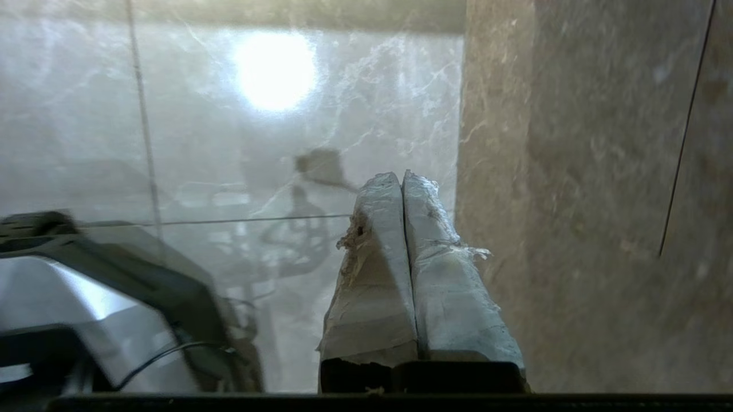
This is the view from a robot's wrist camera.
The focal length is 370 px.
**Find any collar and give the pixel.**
not in this picture

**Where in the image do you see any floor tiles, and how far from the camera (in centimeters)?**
column 229, row 143, 55.7 cm

